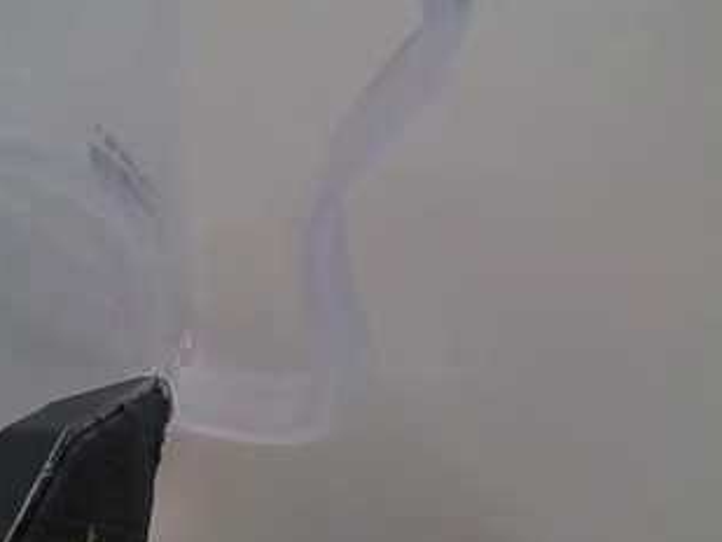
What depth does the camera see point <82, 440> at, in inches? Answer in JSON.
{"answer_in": 2.9}
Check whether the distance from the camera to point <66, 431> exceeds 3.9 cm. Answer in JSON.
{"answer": true}
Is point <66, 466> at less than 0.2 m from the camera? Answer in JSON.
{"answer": true}
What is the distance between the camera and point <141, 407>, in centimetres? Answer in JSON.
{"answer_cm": 8.6}
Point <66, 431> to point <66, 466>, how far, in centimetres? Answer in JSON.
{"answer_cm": 0.5}
